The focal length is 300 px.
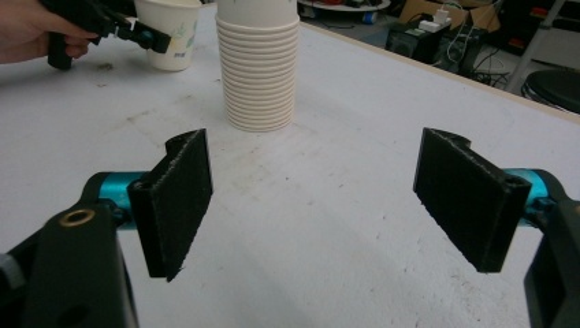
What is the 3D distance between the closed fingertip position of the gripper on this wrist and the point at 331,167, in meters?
0.15

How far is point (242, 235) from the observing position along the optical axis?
8.02 inches

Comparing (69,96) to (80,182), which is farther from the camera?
(69,96)

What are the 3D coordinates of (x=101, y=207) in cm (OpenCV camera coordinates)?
(-4.5, 1.0, 7.1)

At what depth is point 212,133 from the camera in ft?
0.95

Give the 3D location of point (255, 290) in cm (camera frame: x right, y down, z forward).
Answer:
(-2.0, 7.5, 17.5)

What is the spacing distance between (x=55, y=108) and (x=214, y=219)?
238 millimetres

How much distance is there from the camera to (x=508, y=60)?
1859 mm

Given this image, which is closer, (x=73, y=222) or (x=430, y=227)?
(x=73, y=222)

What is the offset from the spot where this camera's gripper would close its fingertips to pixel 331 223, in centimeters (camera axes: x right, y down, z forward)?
(2.2, 3.7, 10.3)

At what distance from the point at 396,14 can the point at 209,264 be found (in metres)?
2.81

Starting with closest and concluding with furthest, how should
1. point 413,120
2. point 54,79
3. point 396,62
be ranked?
1. point 413,120
2. point 54,79
3. point 396,62

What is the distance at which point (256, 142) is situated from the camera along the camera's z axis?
0.927 ft

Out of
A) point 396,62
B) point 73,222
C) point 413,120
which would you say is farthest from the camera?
point 396,62

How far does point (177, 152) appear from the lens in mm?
88

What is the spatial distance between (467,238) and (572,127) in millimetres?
361

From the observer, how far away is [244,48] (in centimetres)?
24.2

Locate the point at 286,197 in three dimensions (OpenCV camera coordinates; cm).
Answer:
(-0.2, 2.6, 23.2)

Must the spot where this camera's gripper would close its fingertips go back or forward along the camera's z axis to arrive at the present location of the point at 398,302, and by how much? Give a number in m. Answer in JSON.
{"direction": "forward", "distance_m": 0.061}

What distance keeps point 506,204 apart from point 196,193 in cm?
8.6

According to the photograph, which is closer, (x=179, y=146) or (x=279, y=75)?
(x=179, y=146)

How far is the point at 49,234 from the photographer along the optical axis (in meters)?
0.06

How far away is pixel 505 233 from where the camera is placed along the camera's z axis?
0.07 m

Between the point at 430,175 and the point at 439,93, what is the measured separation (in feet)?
1.04

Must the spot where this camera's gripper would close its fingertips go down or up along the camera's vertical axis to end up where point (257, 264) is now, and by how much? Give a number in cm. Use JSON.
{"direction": "down", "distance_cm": 5.7}

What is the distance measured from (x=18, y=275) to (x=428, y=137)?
0.12 m

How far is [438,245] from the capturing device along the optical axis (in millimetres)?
205
